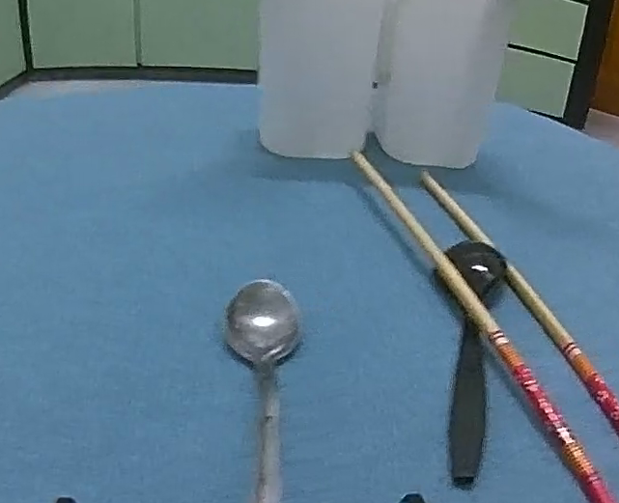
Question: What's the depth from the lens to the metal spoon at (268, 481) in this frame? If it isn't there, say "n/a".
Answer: 6 inches

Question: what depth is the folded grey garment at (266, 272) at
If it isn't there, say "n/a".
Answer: n/a

